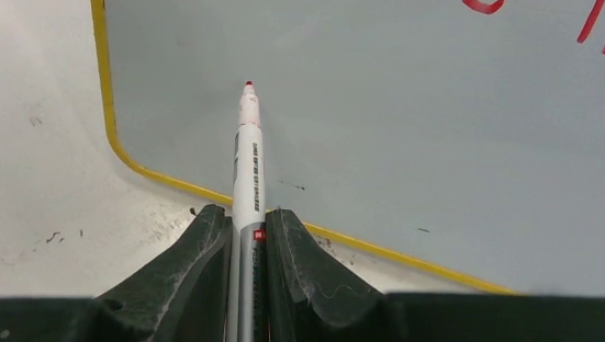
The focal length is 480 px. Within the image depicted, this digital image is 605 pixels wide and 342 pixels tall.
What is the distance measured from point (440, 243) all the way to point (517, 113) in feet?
0.273

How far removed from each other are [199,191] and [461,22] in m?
0.168

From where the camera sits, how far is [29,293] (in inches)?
9.76

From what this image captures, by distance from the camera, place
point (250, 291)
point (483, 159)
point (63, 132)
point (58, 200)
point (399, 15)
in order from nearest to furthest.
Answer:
1. point (250, 291)
2. point (399, 15)
3. point (483, 159)
4. point (58, 200)
5. point (63, 132)

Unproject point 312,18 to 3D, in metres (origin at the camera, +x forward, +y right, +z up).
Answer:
(0.189, 0.004, 0.061)

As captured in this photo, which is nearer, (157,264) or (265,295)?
(157,264)

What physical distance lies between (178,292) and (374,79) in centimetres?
14.2

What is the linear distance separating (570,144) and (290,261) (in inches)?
5.73

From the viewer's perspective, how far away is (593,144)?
0.623 feet

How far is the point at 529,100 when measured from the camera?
0.608 ft

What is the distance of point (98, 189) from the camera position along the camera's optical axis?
11.02 inches

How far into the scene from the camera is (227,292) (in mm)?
113

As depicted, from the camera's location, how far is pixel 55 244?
10.29 inches

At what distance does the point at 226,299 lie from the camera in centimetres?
11.2

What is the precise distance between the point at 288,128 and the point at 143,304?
6.45 inches

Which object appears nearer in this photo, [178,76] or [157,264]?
[157,264]

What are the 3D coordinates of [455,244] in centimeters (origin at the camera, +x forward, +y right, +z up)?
(24.4, 7.5, -3.7)

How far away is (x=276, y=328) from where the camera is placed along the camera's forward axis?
0.092 metres

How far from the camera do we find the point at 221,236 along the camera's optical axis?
0.372 feet

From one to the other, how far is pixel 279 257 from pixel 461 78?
0.122 m

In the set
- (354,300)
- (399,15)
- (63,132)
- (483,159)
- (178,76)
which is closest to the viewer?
(354,300)

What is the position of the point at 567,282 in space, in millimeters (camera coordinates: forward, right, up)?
(238, 125, -53)

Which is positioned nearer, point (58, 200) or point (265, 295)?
point (265, 295)
